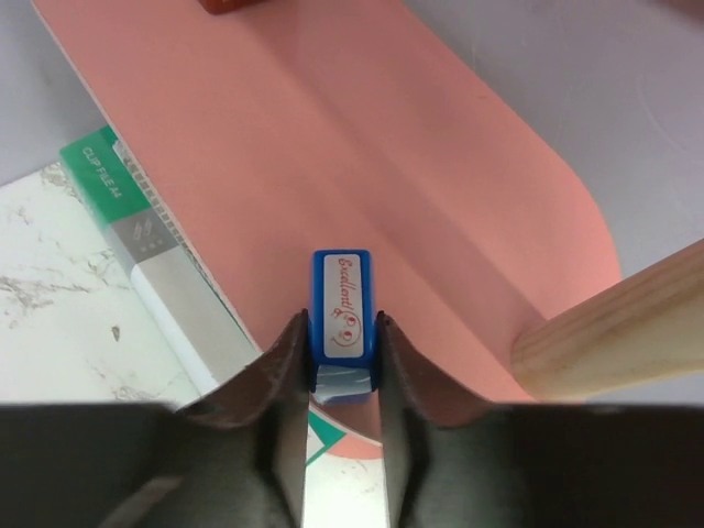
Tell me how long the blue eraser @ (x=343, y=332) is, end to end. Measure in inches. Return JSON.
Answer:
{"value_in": 1.9}
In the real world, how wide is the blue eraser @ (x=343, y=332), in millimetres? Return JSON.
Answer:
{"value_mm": 19}
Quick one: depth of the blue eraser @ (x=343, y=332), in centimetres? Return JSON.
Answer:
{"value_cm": 12.2}
